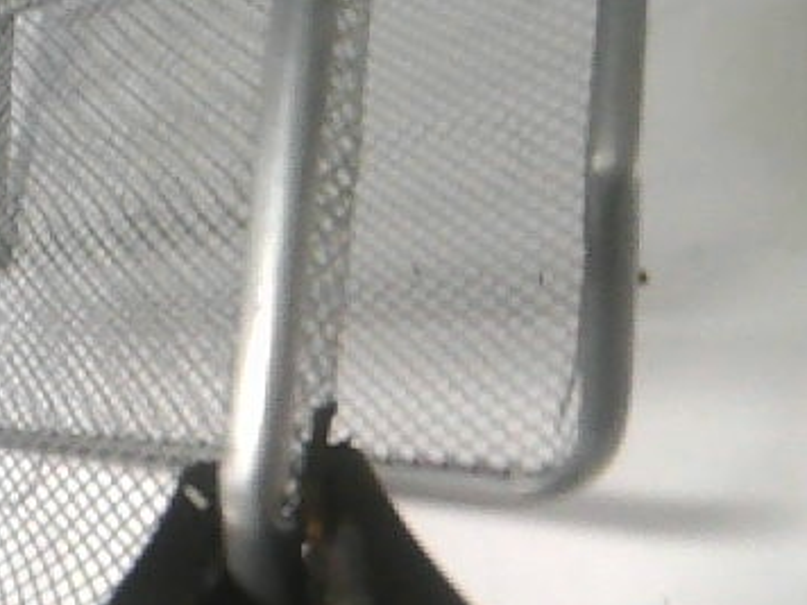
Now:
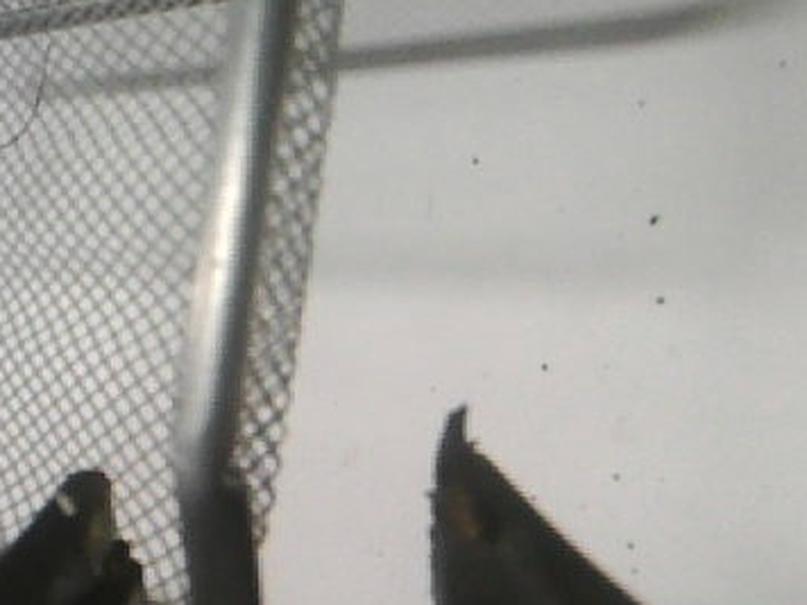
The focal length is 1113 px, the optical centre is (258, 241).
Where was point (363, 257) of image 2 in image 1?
out of view
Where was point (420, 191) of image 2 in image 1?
out of view
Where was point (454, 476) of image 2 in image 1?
on the gripper
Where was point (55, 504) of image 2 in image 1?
on the gripper
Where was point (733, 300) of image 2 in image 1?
out of view
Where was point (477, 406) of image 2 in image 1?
out of view
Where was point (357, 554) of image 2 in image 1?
out of view
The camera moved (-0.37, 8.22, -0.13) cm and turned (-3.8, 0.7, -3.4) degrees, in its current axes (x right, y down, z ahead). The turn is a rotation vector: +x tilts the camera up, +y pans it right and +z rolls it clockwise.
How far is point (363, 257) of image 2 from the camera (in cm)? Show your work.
Same point in image 1: out of view, so can't triangulate
Depth ~ 24.5 cm
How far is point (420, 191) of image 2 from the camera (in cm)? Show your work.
Same point in image 1: out of view, so can't triangulate
Depth ~ 23.9 cm
